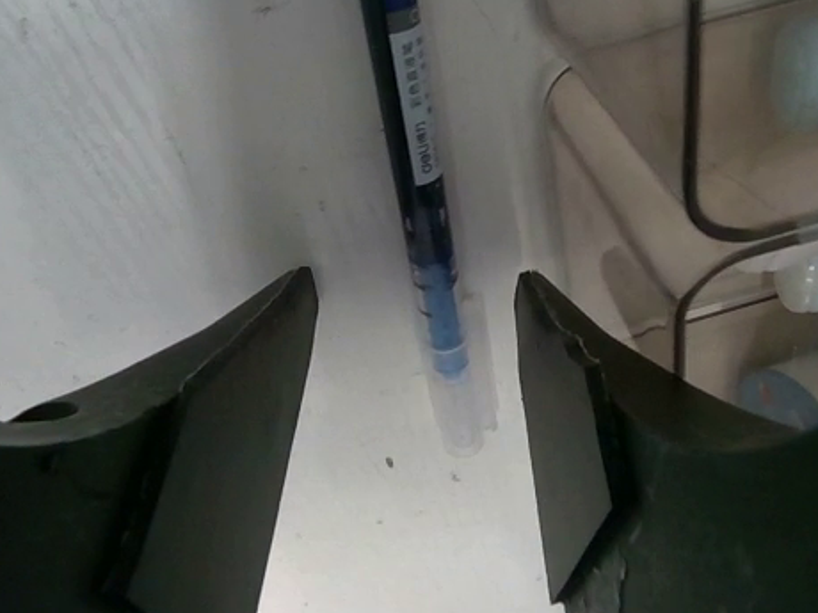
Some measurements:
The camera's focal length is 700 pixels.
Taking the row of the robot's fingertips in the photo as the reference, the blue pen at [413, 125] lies above it.
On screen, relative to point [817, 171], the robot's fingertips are lower.
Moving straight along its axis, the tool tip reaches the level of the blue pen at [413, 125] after 0.8 cm.
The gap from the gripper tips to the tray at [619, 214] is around 4.7 cm.
